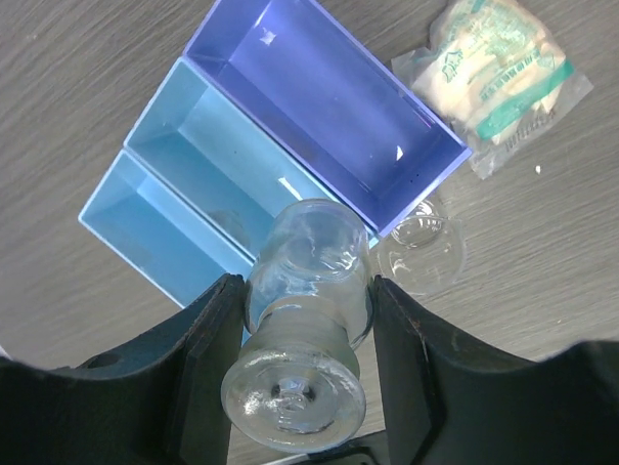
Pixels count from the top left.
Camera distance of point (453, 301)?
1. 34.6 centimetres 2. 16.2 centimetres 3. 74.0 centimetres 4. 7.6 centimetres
1

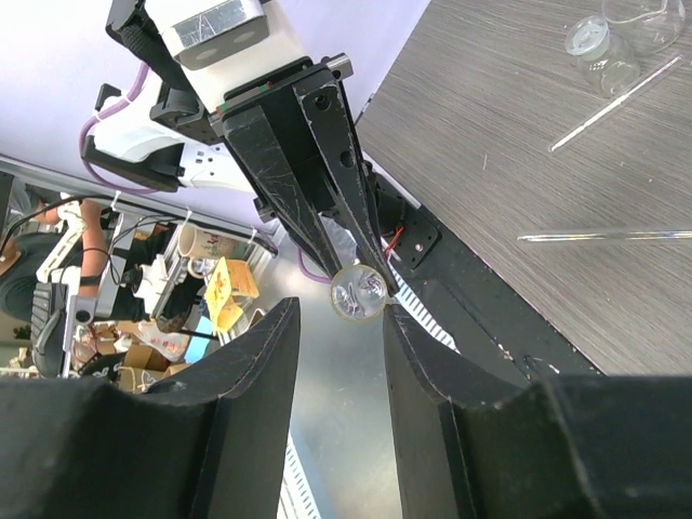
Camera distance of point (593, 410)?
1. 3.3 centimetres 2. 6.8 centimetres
1

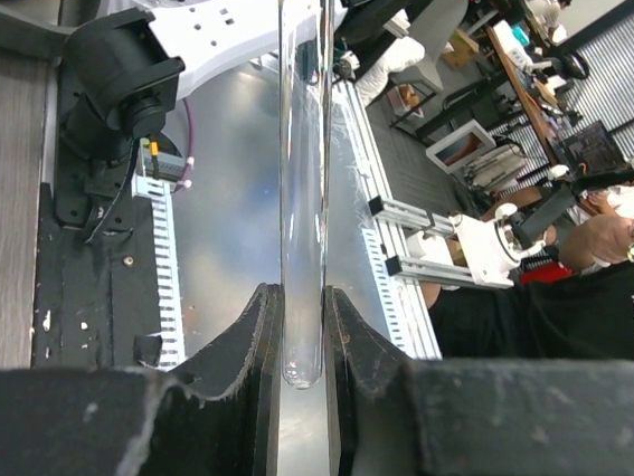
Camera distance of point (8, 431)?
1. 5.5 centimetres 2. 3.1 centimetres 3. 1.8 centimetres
2

